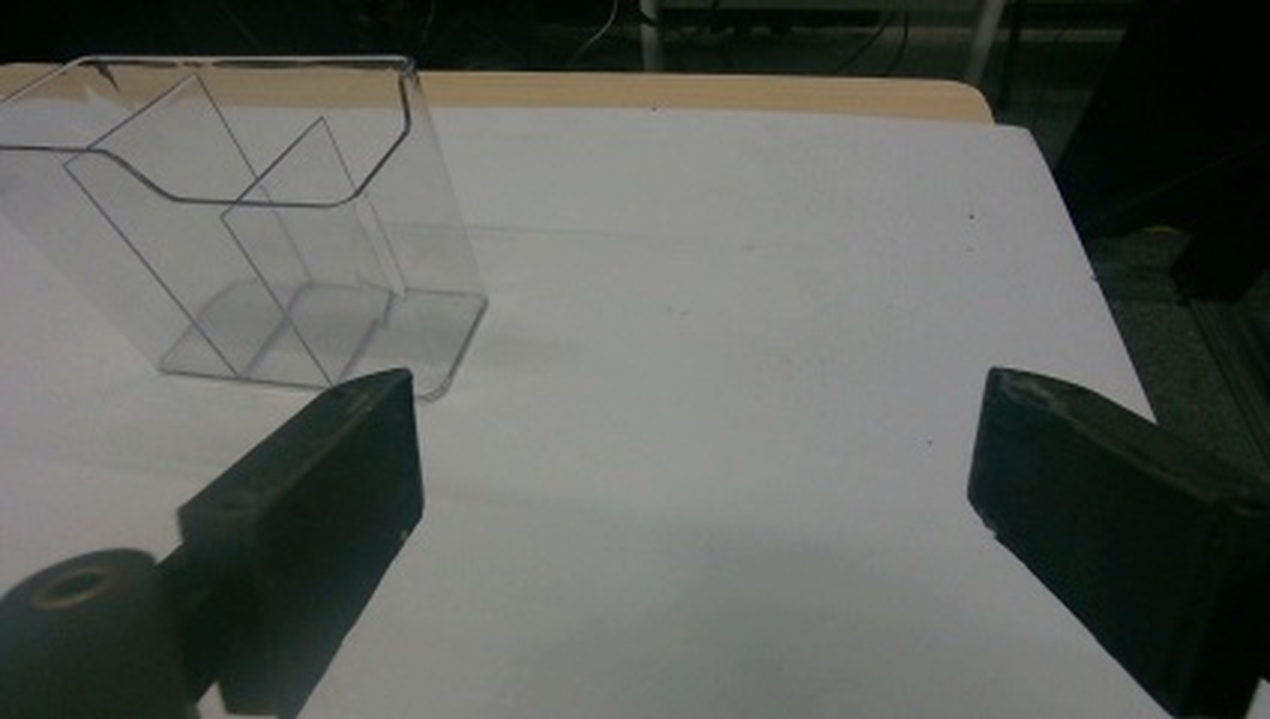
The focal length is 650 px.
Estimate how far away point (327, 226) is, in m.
0.218
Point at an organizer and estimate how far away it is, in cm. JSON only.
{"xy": [327, 223], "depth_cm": 21.8}
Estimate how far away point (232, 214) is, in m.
0.214
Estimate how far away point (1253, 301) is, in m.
1.064
